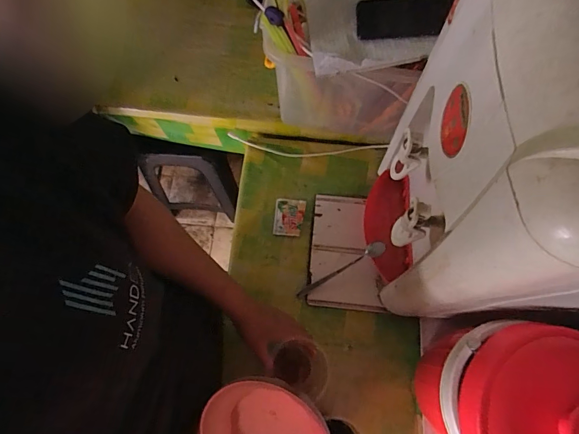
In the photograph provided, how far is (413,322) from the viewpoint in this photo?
25.50 inches

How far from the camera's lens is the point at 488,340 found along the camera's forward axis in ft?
1.365

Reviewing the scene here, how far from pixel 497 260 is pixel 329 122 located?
0.498 meters

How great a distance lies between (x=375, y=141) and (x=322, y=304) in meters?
0.342

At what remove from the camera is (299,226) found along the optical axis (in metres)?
0.696

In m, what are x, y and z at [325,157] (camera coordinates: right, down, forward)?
(0.074, -0.121, 0.749)

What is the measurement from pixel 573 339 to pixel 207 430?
0.403m

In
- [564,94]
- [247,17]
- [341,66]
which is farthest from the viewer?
[247,17]

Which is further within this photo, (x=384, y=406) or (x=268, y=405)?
(x=384, y=406)

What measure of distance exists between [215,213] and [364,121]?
2.922ft

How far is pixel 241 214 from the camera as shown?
2.326 ft

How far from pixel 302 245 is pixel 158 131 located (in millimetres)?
446

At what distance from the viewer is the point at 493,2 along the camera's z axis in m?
0.300

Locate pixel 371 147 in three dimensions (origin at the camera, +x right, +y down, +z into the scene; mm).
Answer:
(169, -142, 755)

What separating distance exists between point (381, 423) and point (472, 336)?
0.858ft

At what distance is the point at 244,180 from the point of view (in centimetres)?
74.2

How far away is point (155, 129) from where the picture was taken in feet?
2.763

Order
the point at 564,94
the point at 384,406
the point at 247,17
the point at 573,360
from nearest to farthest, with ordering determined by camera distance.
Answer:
1. the point at 564,94
2. the point at 573,360
3. the point at 384,406
4. the point at 247,17

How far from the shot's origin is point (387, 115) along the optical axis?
67.2 centimetres

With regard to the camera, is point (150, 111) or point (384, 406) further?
point (150, 111)

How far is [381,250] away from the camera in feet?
2.098

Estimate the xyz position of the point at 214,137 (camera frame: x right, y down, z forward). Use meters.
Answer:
(-0.173, -0.182, 0.841)
